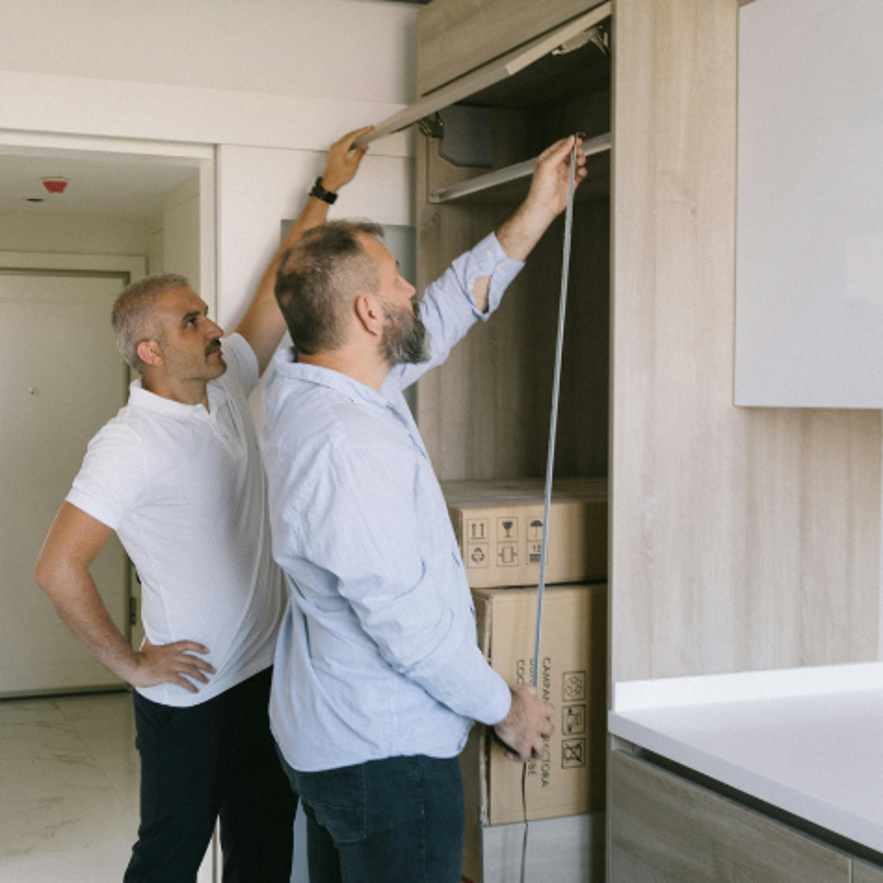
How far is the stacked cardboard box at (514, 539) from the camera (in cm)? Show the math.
Opposite edges: (455, 535), (607, 530)
Real size ≈ 29.6 cm
Apparent size = sqrt((607 - 455)^2 + (535 - 530)^2) = 152 px
Focal length ≈ 1130 px
Distance from the camera = focal length * real size / apparent size = 1130 * 29.6 / 152 = 220.1 cm
